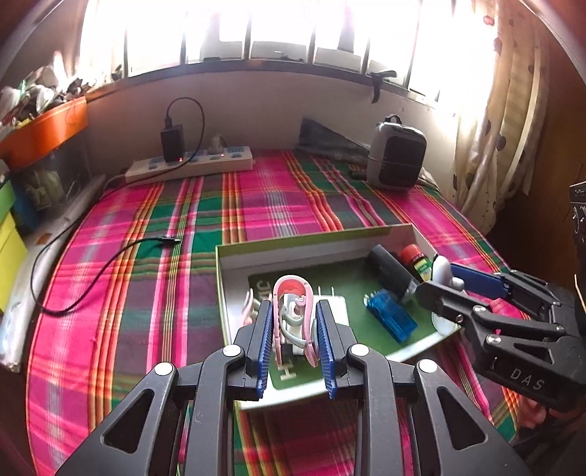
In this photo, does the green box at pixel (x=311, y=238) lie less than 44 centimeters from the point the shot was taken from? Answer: Yep.
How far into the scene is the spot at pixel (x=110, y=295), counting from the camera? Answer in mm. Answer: About 181 millimeters.
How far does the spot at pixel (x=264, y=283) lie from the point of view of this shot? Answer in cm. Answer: About 22.0 centimeters.
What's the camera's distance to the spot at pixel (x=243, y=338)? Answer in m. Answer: About 0.087 meters.
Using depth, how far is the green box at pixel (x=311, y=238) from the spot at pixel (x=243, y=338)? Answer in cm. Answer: About 15.8 centimeters.
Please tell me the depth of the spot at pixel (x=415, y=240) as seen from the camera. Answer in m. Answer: About 0.260 meters.
